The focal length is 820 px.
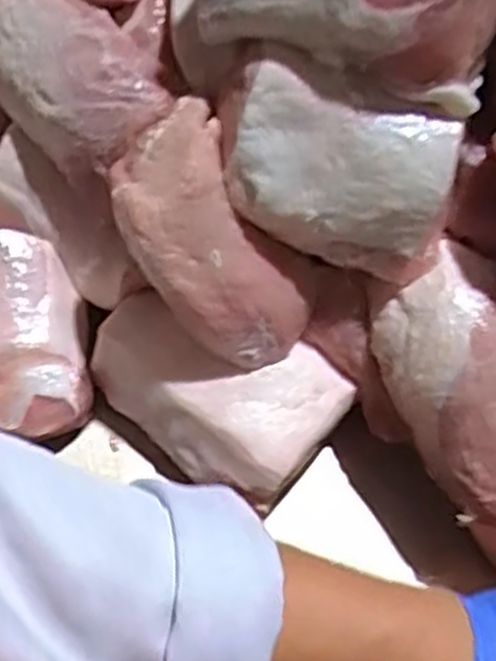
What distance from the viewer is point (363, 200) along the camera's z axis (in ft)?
1.823

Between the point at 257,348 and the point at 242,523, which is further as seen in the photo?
the point at 257,348

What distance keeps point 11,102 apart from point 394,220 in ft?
1.003

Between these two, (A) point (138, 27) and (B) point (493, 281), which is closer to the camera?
(B) point (493, 281)

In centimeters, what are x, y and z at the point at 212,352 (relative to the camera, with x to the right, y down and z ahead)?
(-2.6, 1.7, 59.6)

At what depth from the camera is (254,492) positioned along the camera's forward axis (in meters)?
0.584

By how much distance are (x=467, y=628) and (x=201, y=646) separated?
130mm

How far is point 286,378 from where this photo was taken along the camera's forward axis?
604 millimetres

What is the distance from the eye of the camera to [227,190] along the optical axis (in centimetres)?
56.5

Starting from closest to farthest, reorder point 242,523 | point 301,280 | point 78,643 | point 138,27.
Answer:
point 78,643
point 242,523
point 301,280
point 138,27

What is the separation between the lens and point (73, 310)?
0.649 m

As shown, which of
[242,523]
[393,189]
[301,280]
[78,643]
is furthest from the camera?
[301,280]

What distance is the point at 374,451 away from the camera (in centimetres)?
70.4

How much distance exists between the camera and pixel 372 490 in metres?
0.702

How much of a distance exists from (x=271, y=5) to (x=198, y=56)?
0.097 meters

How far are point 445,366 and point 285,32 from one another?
0.236 m

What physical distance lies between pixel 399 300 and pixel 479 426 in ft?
0.345

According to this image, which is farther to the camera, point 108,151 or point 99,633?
point 108,151

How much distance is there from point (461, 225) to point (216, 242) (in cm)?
18.1

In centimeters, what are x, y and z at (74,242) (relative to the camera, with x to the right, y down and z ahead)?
(-13.7, -6.8, 65.3)

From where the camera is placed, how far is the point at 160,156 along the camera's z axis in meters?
0.576

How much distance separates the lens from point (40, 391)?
604 millimetres

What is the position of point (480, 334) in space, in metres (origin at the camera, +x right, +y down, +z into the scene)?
(0.154, 0.005, 0.566)
